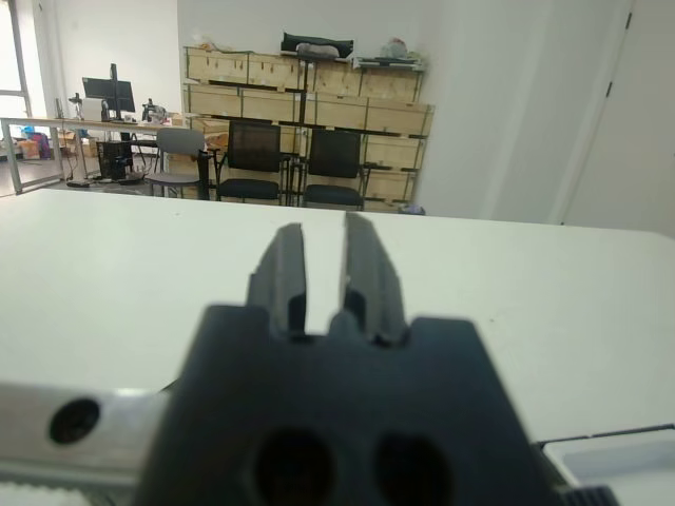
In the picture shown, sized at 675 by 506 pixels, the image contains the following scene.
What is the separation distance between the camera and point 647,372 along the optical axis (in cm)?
25.2

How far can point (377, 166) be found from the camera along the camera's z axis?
2558 mm

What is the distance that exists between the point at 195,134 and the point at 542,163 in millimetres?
2507

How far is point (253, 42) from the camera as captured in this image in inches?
100.36

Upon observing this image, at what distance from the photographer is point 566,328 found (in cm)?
30.6

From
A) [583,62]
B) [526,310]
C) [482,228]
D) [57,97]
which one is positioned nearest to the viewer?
[526,310]

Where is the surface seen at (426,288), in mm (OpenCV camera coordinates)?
(125, 39, 360)

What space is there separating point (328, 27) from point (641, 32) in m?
2.13

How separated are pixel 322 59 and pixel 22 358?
2.73 m

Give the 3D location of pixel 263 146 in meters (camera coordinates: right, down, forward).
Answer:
(-0.402, -0.785, 2.243)

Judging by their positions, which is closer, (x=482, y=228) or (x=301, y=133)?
(x=482, y=228)

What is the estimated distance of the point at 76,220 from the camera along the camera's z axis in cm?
46.2

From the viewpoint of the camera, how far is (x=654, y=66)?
173.3 centimetres

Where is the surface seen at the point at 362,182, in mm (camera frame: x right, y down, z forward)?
(355, -589, 2549)

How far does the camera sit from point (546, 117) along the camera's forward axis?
222.8 centimetres

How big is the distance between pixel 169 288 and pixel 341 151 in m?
2.24

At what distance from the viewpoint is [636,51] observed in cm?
186.2

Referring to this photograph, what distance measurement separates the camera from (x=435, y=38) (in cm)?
238.6

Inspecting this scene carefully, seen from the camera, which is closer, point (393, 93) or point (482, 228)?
point (482, 228)

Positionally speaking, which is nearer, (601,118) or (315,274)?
(315,274)

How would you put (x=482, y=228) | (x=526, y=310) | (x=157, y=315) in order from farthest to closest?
(x=482, y=228), (x=526, y=310), (x=157, y=315)

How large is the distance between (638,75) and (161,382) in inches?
114.69

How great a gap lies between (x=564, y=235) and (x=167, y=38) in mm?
3586
